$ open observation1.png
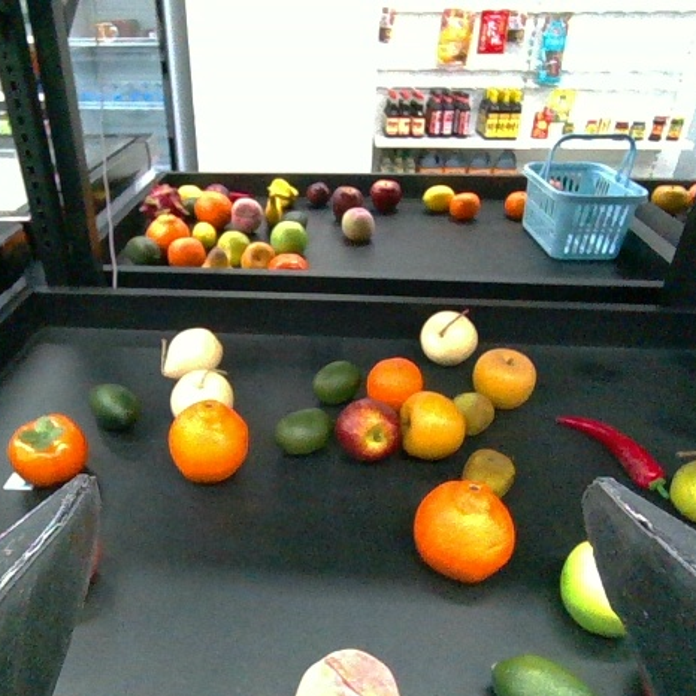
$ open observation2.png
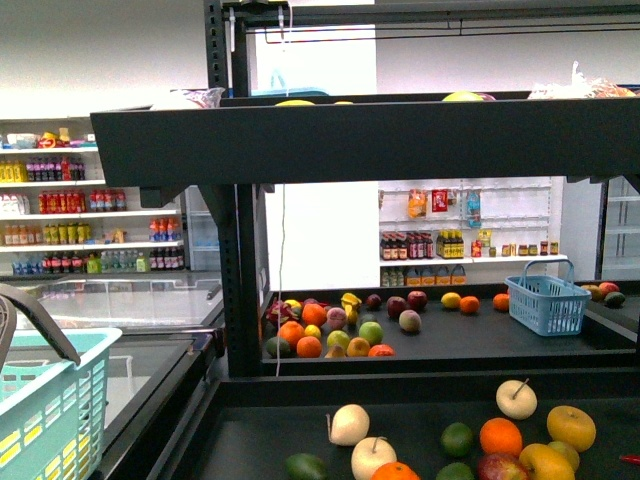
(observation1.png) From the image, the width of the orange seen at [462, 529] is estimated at 10.0 cm.
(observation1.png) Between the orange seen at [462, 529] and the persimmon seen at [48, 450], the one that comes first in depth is the orange.
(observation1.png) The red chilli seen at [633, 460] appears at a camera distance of 74.1 cm.
